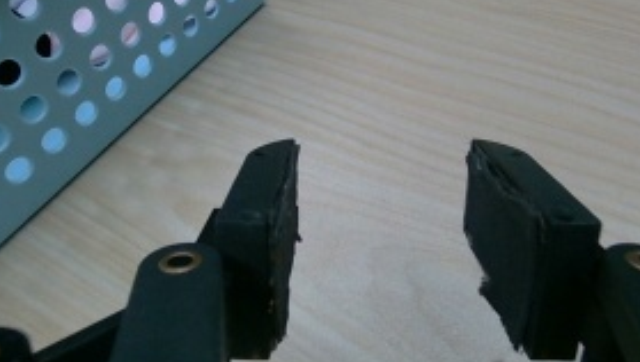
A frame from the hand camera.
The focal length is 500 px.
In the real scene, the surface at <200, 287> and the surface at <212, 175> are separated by 0.131 metres, point to point.
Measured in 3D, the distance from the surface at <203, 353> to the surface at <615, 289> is 0.051 metres.
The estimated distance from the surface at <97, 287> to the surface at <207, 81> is 0.102 metres.
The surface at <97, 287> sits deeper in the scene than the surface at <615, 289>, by 0.104 metres.
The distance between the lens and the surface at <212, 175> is 0.193 metres.
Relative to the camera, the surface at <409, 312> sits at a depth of 0.155 metres.
